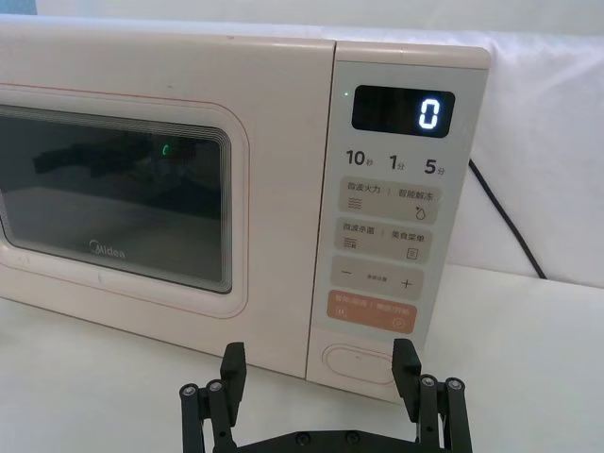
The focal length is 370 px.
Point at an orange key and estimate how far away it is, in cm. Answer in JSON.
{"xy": [371, 311], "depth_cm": 25.0}
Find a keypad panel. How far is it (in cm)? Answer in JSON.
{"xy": [394, 202], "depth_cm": 22.0}
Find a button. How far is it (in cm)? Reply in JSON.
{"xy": [360, 360], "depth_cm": 26.8}
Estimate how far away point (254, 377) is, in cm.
30.8
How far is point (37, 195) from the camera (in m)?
0.309
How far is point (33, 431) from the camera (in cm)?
25.0
